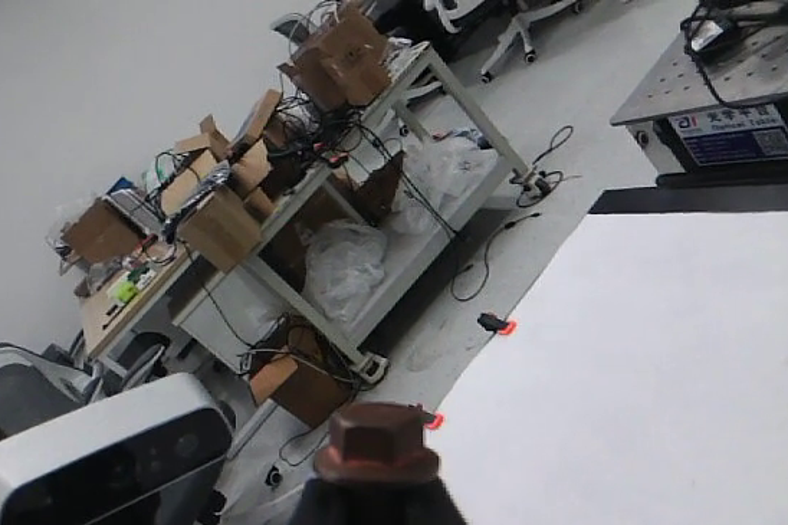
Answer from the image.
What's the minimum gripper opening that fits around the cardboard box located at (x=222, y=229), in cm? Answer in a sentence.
The estimated width of the cardboard box located at (x=222, y=229) is 22.7 cm.
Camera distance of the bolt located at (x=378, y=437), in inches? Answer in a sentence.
The distance from the camera to the bolt located at (x=378, y=437) is 4.0 in.
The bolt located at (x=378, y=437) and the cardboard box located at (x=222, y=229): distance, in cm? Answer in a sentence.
The straight-line distance between the bolt located at (x=378, y=437) and the cardboard box located at (x=222, y=229) is 234.5 cm.
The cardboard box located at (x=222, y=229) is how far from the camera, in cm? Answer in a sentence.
Measured from the camera, the cardboard box located at (x=222, y=229) is 237.3 cm away.
